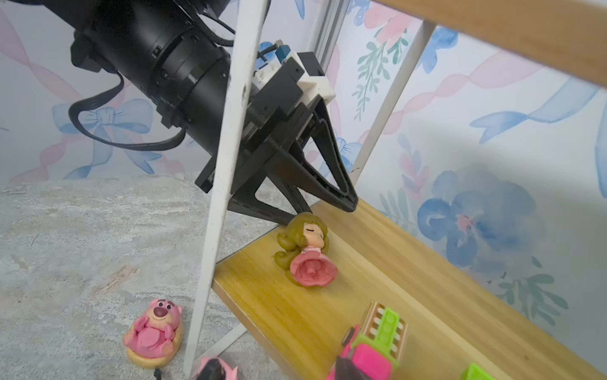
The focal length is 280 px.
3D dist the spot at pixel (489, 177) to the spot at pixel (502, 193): 1.0 in
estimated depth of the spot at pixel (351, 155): 23.2 in
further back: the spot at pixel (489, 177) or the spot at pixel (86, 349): the spot at pixel (489, 177)
